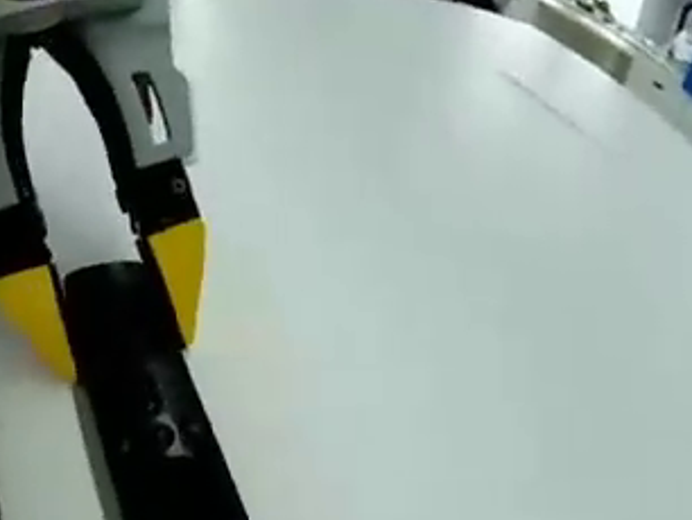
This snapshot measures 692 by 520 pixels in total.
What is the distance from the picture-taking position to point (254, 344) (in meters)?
0.184

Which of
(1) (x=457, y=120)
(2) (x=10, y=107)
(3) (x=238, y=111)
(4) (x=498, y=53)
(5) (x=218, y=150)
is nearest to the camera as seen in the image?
(2) (x=10, y=107)

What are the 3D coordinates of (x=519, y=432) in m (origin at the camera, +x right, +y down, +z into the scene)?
(0.078, 0.068, 0.187)

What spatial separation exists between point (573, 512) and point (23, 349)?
0.785 ft

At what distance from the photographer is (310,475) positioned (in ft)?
0.496

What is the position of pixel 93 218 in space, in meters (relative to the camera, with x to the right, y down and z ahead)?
(-0.124, -0.026, 0.217)

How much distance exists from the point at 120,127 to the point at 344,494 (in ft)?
0.483

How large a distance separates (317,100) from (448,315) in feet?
0.701

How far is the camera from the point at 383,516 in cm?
14.7

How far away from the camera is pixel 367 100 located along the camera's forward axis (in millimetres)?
383

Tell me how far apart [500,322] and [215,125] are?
0.212 meters

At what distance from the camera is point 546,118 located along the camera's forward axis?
49.1 cm

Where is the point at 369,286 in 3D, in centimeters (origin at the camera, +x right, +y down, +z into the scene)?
(1.1, 1.2, 22.4)

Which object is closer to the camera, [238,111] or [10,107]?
[10,107]

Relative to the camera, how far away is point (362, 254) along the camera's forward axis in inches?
9.42

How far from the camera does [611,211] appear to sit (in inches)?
14.72

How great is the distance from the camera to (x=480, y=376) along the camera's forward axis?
203 mm

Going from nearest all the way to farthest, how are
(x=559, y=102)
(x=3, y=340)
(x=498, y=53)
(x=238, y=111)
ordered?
1. (x=3, y=340)
2. (x=238, y=111)
3. (x=559, y=102)
4. (x=498, y=53)

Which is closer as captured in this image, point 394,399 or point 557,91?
point 394,399

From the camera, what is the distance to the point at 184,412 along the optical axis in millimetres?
141

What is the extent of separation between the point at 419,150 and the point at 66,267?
0.246m

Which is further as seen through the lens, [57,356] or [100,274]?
[100,274]

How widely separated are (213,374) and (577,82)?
2.666ft
